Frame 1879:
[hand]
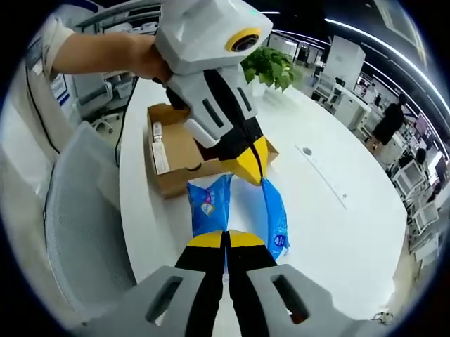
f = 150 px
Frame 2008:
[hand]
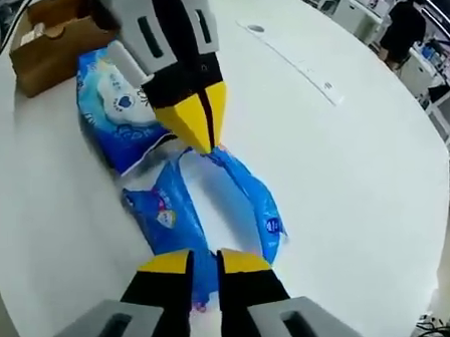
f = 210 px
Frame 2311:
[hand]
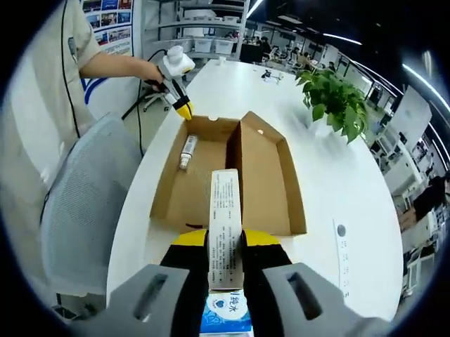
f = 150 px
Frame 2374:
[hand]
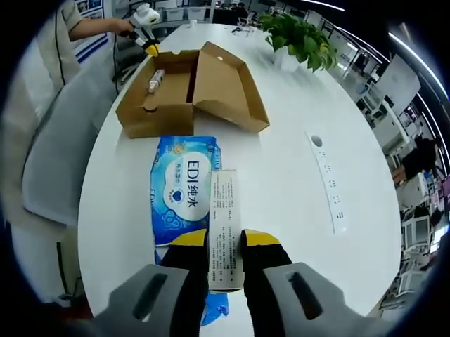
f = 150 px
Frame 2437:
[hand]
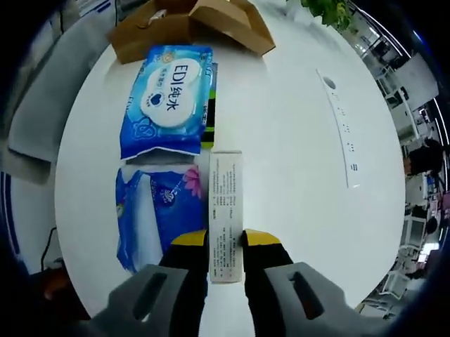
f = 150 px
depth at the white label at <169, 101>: 15.6 cm
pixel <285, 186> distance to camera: 19.0 cm
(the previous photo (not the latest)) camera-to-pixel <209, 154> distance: 24.6 cm
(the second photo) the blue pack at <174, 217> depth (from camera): 14.5 cm
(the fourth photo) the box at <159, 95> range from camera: 35.6 cm
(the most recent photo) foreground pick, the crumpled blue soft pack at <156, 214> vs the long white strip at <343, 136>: the crumpled blue soft pack
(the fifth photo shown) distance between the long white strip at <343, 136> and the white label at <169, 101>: 31.4 cm
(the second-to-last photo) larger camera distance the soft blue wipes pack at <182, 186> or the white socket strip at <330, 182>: the white socket strip
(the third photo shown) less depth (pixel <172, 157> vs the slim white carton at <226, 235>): the slim white carton at <226, 235>
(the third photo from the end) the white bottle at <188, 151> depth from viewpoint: 38.3 cm
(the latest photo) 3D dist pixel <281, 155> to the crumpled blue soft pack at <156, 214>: 17.2 cm
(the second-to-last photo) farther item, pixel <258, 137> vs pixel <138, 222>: pixel <258, 137>
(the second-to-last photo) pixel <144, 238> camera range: 20.3 cm
